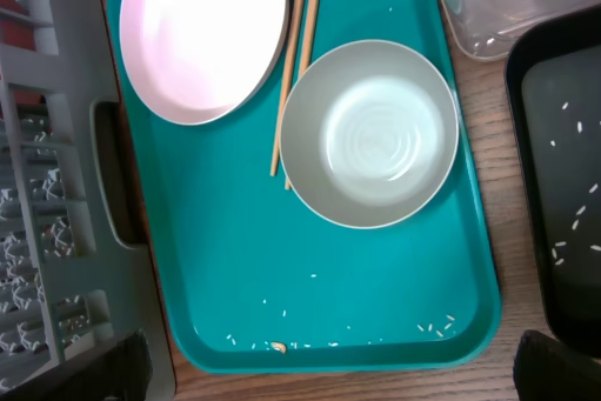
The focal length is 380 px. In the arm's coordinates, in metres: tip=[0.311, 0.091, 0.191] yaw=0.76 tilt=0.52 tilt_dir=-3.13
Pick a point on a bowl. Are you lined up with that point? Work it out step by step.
Bowl: at (369, 119)
Where the gripper would land: (439, 238)
Error right in the image ≈ -0.052 m
Error up in the image ≈ 0.086 m
Image right, in the arm's axes = (cos(yaw), sin(yaw)) = (cos(0.76), sin(0.76)) = (0.725, 0.689)
Image up, in the arm's axes = (-sin(yaw), cos(yaw)) = (-0.689, 0.725)
Move = error right · image right + error up · image up = -0.052 · (0.725, 0.689) + 0.086 · (-0.689, 0.725) = (-0.097, 0.027) m
Target = tip + move = (0.311, 0.091) + (-0.097, 0.027) = (0.214, 0.118) m
Length of the move = √((-0.097)² + 0.027²) = 0.101 m
Lined up (within 0.02 m)? 0.101 ≥ 0.02, so no
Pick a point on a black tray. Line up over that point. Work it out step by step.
Black tray: at (581, 57)
Where the gripper would land: (439, 238)
Error right in the image ≈ 0.083 m
Error up in the image ≈ 0.116 m
Image right, in the arm's axes = (cos(yaw), sin(yaw)) = (cos(0.76), sin(0.76)) = (0.725, 0.689)
Image up, in the arm's axes = (-sin(yaw), cos(yaw)) = (-0.689, 0.725)
Move = error right · image right + error up · image up = 0.083 · (0.725, 0.689) + 0.116 · (-0.689, 0.725) = (-0.020, 0.141) m
Target = tip + move = (0.311, 0.091) + (-0.020, 0.141) = (0.291, 0.232) m
Length of the move = √((-0.020)² + 0.141²) = 0.142 m
Lined up already (within 0.02 m)? 0.142 ≥ 0.02, so no
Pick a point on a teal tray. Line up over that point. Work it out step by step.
Teal tray: at (291, 280)
Where the gripper would land: (439, 238)
Error right in the image ≈ -0.122 m
Error up in the image ≈ -0.044 m
Image right, in the arm's axes = (cos(yaw), sin(yaw)) = (cos(0.76), sin(0.76)) = (0.725, 0.689)
Image up, in the arm's axes = (-sin(yaw), cos(yaw)) = (-0.689, 0.725)
Move = error right · image right + error up · image up = -0.122 · (0.725, 0.689) + (-0.044) · (-0.689, 0.725) = (-0.058, -0.116) m
Target = tip + move = (0.311, 0.091) + (-0.058, -0.116) = (0.253, -0.025) m
Length of the move = √((-0.058)² + (-0.116)²) = 0.130 m
Lined up already (within 0.02 m)? 0.130 ≥ 0.02, so no
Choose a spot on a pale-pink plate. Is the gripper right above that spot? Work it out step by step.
Pale-pink plate: at (201, 45)
Where the gripper would land: (439, 238)
Error right in the image ≈ -0.214 m
Error up in the image ≈ 0.164 m
Image right, in the arm's axes = (cos(yaw), sin(yaw)) = (cos(0.76), sin(0.76)) = (0.725, 0.689)
Image up, in the arm's axes = (-sin(yaw), cos(yaw)) = (-0.689, 0.725)
Move = error right · image right + error up · image up = -0.214 · (0.725, 0.689) + 0.164 · (-0.689, 0.725) = (-0.268, -0.029) m
Target = tip + move = (0.311, 0.091) + (-0.268, -0.029) = (0.043, 0.062) m
Length of the move = √((-0.268)² + (-0.029)²) = 0.270 m
Lined up (within 0.02 m)? 0.270 ≥ 0.02, so no
